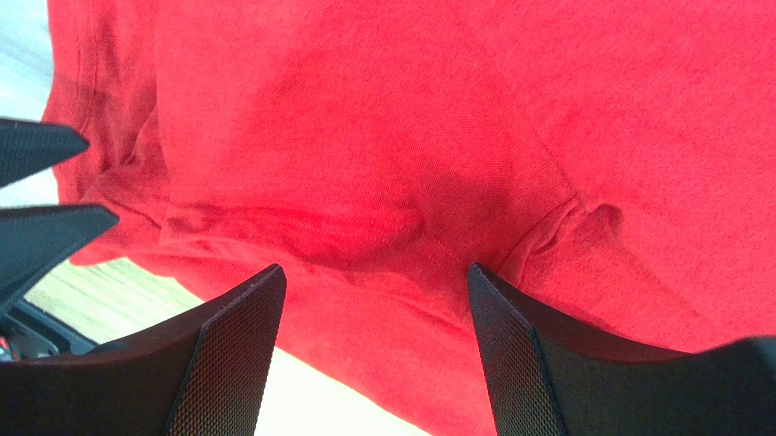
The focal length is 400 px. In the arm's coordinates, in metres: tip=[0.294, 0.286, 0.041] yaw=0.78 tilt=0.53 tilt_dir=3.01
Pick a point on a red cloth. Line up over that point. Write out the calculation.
Red cloth: pixel (370, 143)
Spot straight below the gripper: (388, 255)
Offset right in the picture ≈ -0.007 m
Offset up in the picture ≈ 0.045 m
Picture right, in the arm's axes = (cos(yaw), sin(yaw)) = (cos(0.78), sin(0.78)) = (0.711, 0.703)
Picture up, in the arm's axes = (-sin(yaw), cos(yaw)) = (-0.703, 0.711)
Move = offset right * picture right + offset up * picture up = -0.007 * (0.711, 0.703) + 0.045 * (-0.703, 0.711) = (-0.037, 0.027) m
New position = tip + move = (0.294, 0.286) + (-0.037, 0.027) = (0.257, 0.313) m
Length of the move = sqrt((-0.037)^2 + 0.027^2) = 0.046 m
Already lined up (within 0.02 m)? 0.046 >= 0.02, so no
